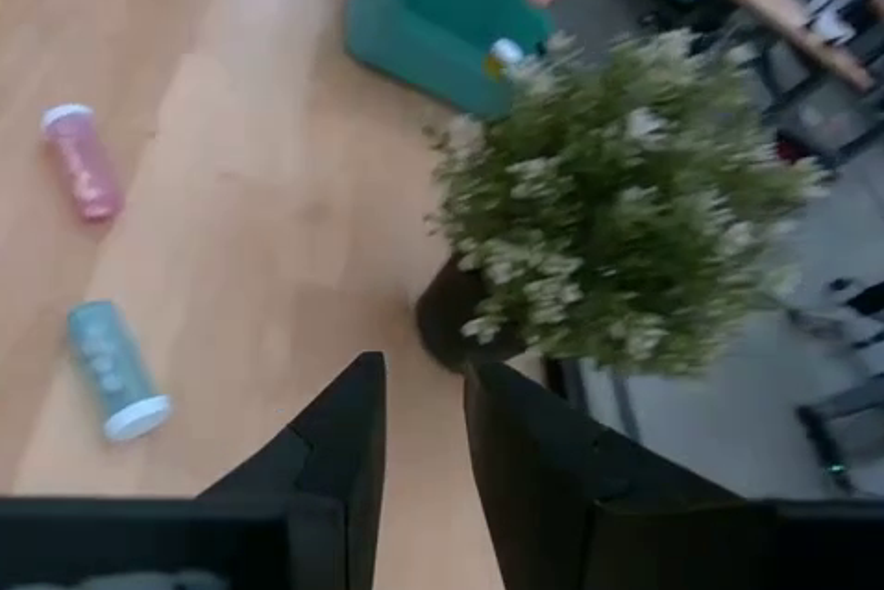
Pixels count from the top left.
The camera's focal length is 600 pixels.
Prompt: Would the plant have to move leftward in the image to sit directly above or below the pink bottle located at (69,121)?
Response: yes

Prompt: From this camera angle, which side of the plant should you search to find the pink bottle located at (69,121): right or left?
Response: left

